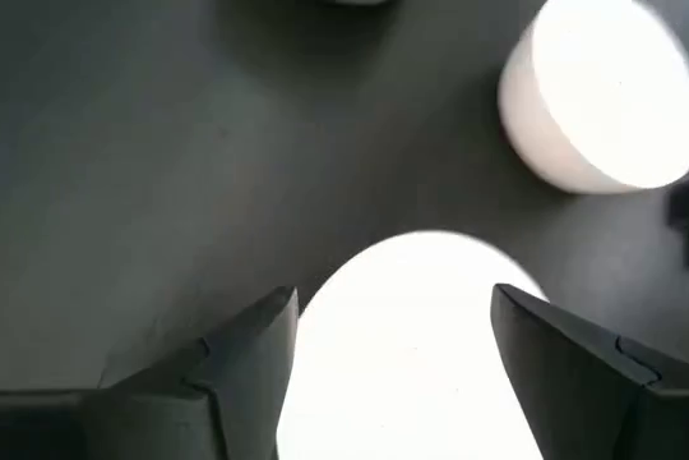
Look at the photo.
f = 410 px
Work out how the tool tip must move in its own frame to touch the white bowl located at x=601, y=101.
19.8 cm to the right / 4.2 cm up / 27.6 cm forward
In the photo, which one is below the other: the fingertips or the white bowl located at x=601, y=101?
the fingertips
